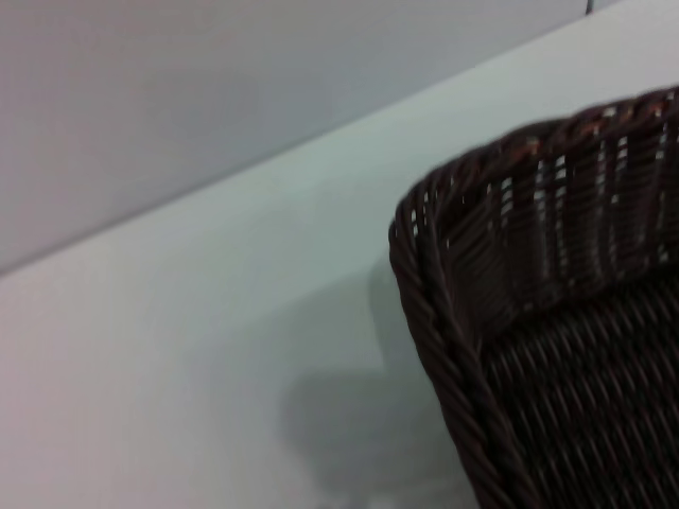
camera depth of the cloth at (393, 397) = can't see any cloth
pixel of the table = (213, 319)
